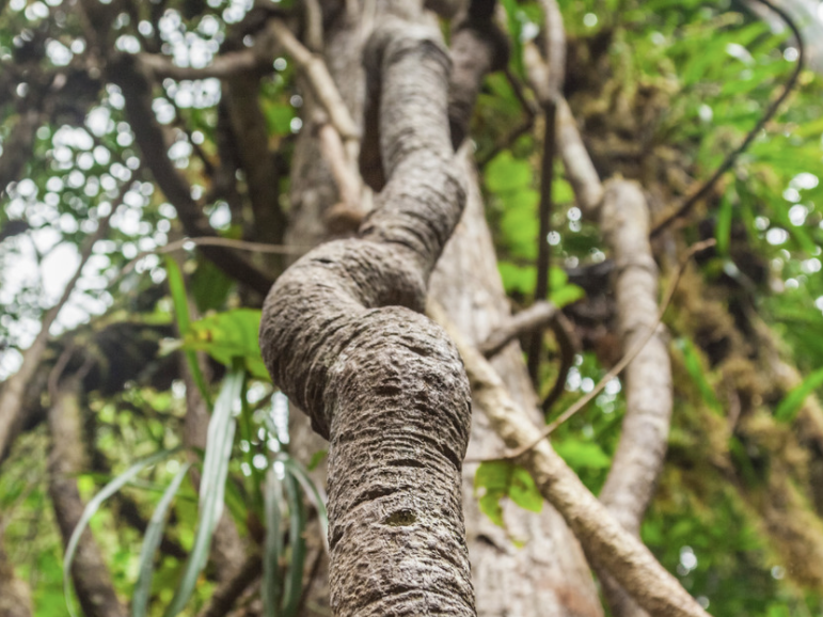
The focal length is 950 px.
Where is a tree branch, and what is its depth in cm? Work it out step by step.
Pixel: (173, 177)
Opposite edges: (111, 64), (260, 295)
Size in the image = sqrt((260 - 111)**2 + (295 - 64)**2) = 275 px
Real size ~ 33.9 cm
Depth = focal length * real size / size in the image = 950 * 33.9 / 275 = 117.1 cm
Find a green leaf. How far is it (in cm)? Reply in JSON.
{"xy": [207, 496], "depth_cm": 81.9}
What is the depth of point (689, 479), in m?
1.724
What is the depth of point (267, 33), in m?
1.318
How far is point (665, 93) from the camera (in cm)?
193.1
